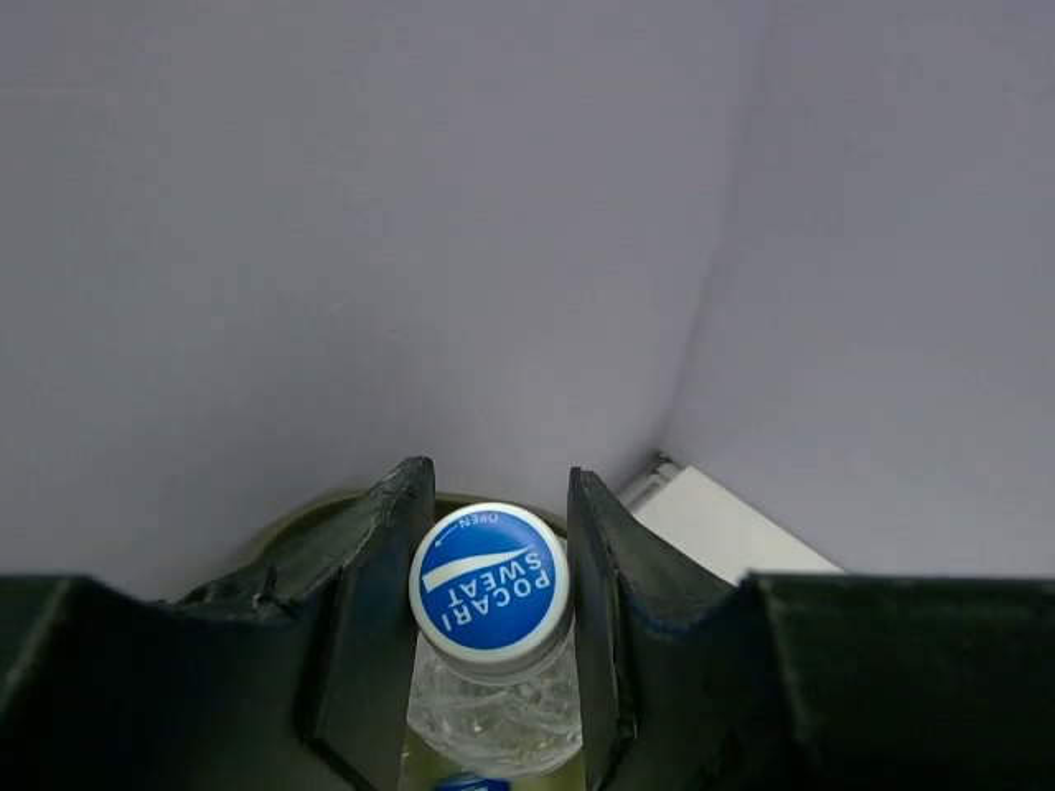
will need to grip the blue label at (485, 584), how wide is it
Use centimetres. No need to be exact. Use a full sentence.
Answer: In reality, the blue label at (485, 584) is 2 centimetres wide.
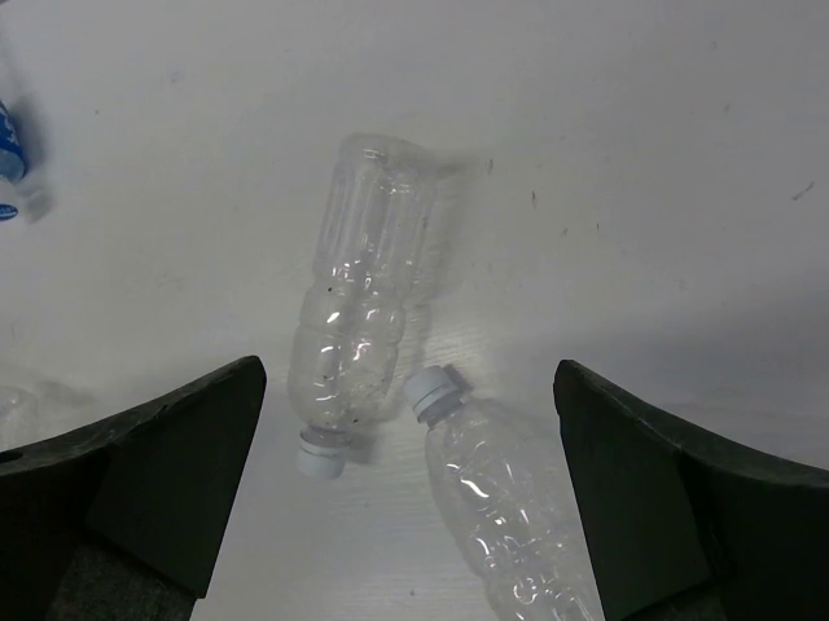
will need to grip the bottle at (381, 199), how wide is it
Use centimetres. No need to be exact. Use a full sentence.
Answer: In reality, the bottle at (381, 199) is 6 centimetres wide.
